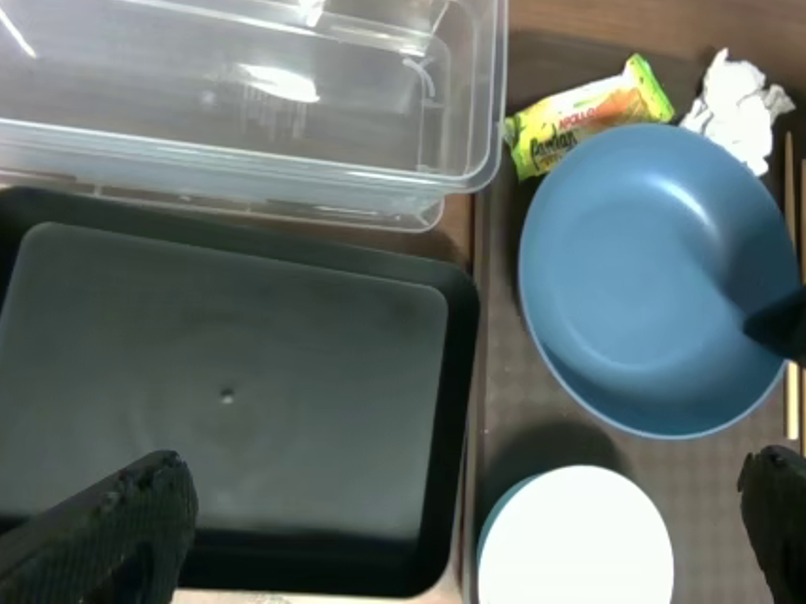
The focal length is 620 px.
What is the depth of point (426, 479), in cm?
37.6
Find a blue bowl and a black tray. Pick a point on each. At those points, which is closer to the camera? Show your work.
Blue bowl: at (655, 252), depth: about 43.0 cm
Black tray: at (256, 349), depth: about 36.2 cm
Depths: 36.2 < 43.0
Closer to the camera: black tray
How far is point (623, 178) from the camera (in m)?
0.42
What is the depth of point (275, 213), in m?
0.38
